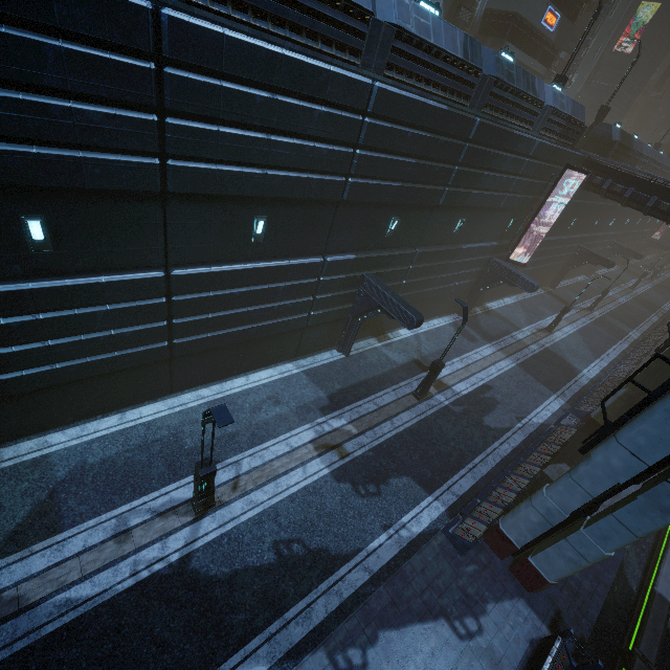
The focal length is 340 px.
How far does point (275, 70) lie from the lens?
837cm

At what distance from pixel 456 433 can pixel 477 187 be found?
40.4 feet

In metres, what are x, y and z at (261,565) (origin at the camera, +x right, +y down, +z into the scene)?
(-2.23, 6.97, 10.12)

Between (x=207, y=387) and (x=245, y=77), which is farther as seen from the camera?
(x=207, y=387)

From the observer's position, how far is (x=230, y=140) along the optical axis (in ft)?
28.8

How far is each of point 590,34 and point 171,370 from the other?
45.4 meters

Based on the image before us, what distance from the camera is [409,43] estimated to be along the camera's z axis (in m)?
10.5

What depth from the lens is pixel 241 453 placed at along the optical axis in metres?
12.6

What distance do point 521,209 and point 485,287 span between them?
5.39 metres

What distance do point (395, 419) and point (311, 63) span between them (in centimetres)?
1377

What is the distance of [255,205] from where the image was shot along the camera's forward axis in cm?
1062

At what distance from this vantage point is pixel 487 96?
13820 millimetres

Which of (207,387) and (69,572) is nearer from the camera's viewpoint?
(69,572)

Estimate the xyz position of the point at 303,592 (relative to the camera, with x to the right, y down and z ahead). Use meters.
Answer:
(-0.94, 7.60, 9.91)

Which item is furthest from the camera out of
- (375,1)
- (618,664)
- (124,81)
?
(618,664)

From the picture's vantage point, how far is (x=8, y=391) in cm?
955

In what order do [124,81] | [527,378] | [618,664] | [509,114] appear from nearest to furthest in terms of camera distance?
[124,81] → [618,664] → [509,114] → [527,378]

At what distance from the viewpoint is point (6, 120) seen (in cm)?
631

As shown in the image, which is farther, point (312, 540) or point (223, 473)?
point (223, 473)

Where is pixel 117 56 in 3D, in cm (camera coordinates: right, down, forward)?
(-431, -554, 665)

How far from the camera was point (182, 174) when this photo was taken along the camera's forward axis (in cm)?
862

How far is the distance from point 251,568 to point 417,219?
15220 millimetres

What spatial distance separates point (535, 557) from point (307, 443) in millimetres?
8713
